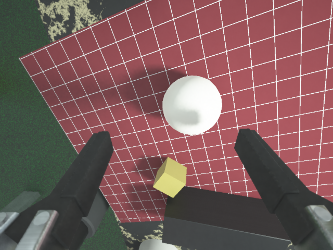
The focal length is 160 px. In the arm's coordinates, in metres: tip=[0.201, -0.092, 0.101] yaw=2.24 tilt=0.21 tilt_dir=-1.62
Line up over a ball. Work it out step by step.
Ball: pixel (192, 104)
Where the gripper would land: (178, 119)
Gap right in the image: about 0.011 m
Gap up in the image: about 0.014 m
Image right, in the arm's axes = (cos(yaw), sin(yaw)) = (cos(2.24), sin(2.24)) = (-0.620, 0.784)
Image up, in the arm's axes = (-sin(yaw), cos(yaw)) = (-0.784, -0.620)
Move = gap right * image right + gap up * image up = 0.011 * (-0.620, 0.784) + 0.014 * (-0.784, -0.620) = (-0.018, 0.000) m
New position = tip + move = (0.201, -0.092) + (-0.018, 0.000) = (0.183, -0.092) m
Length of the move = sqrt((-0.018)^2 + 0.000^2) = 0.018 m
Lined up before the move (within 0.02 m)? 0.018 < 0.02, so yes
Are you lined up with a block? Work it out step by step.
Block: pixel (170, 177)
Where the gripper would land: (178, 119)
Gap right in the image: about -0.010 m
Gap up in the image: about -0.089 m
Image right, in the arm's axes = (cos(yaw), sin(yaw)) = (cos(2.24), sin(2.24)) = (-0.620, 0.784)
Image up, in the arm's axes = (-sin(yaw), cos(yaw)) = (-0.784, -0.620)
Move = gap right * image right + gap up * image up = -0.010 * (-0.620, 0.784) + (-0.089) * (-0.784, -0.620) = (0.076, 0.047) m
New position = tip + move = (0.201, -0.092) + (0.076, 0.047) = (0.277, -0.045) m
Length of the move = sqrt(0.076^2 + 0.047^2) = 0.089 m
Lined up (within 0.02 m)? 0.089 >= 0.02, so no
